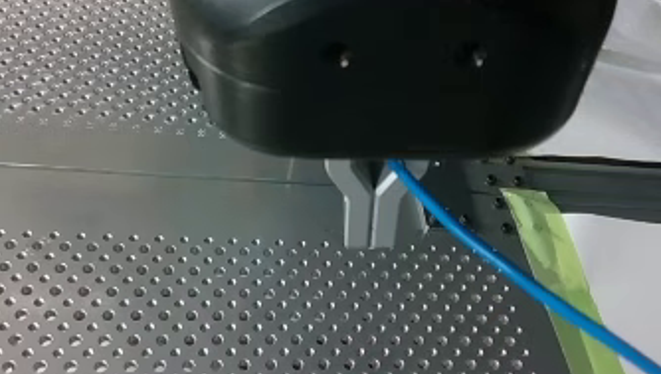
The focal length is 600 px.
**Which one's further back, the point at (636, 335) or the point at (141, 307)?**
point at (636, 335)

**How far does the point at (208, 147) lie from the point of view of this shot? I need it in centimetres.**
57.0

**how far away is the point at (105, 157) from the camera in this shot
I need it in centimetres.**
53.8

